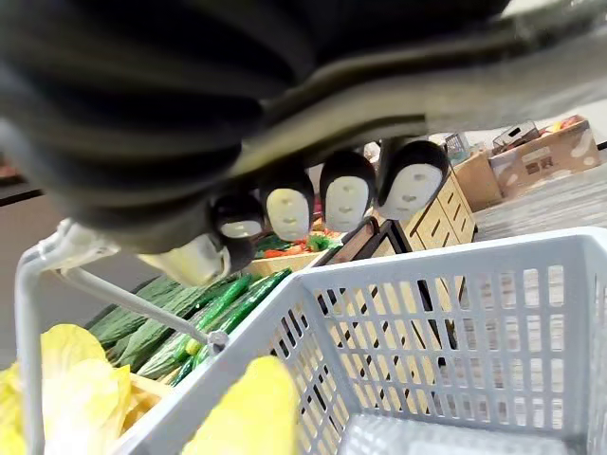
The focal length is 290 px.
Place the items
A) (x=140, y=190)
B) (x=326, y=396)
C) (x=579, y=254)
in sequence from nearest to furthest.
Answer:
(x=140, y=190) → (x=579, y=254) → (x=326, y=396)

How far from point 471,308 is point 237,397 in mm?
200

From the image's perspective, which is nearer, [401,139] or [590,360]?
[401,139]

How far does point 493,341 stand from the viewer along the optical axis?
25.0 cm

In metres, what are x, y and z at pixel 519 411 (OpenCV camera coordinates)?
(0.204, 0.158, 0.258)

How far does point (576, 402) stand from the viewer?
237 mm

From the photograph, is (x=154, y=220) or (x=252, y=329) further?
(x=252, y=329)

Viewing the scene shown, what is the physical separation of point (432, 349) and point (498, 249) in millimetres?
116

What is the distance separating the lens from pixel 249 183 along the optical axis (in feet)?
0.295

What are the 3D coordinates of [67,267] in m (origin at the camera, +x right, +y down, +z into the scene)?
(-0.094, 0.012, 0.118)

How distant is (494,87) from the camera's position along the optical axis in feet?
0.200

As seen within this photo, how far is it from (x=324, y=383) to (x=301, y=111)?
1.058 feet

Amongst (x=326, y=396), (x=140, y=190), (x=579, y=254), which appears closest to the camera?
(x=140, y=190)

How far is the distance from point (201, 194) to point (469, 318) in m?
0.258

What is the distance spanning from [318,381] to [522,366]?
0.613 feet

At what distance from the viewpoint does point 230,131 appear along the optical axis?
6.2cm

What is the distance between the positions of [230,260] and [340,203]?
0.045 metres

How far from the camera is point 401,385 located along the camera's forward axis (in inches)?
12.09

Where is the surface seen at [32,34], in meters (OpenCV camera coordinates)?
(-0.037, -0.029, 0.039)

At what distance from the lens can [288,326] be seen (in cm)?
29.2

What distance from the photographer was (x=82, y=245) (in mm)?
98

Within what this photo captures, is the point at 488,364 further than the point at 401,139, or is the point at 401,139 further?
the point at 488,364

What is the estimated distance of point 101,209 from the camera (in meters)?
0.065
